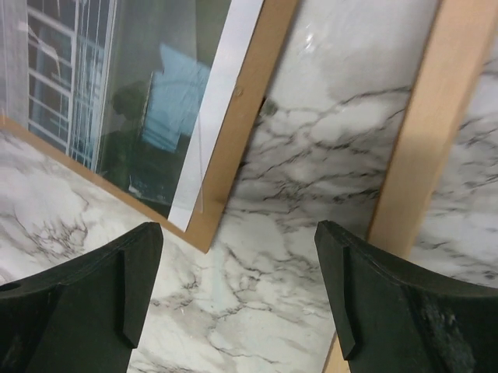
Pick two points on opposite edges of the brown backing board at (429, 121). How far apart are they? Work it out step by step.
Physical span ~ 1.9 cm
Edge pixels: (406, 114), (456, 131)
Span in the image = sqrt((456 - 406)**2 + (131 - 114)**2) = 53 px
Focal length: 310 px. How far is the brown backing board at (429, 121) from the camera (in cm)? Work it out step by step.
Distance = focal length * physical span / span in the image = 310 * 1.9 / 53 = 11.1 cm
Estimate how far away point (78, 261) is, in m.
0.09
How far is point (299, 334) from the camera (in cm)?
19.3
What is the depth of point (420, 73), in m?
0.11
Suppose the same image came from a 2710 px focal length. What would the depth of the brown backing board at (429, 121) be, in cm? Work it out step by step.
Distance = focal length * physical span / span in the image = 2710 * 1.9 / 53 = 97.2 cm
